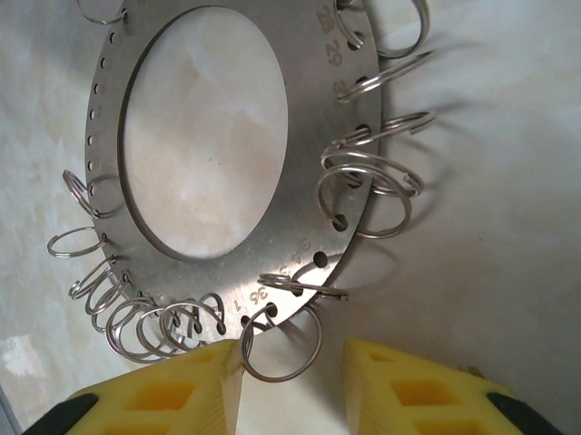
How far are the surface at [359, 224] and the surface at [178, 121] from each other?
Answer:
0.079m
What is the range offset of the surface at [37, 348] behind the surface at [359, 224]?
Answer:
0.113m
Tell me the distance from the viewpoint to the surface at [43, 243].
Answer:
0.195m
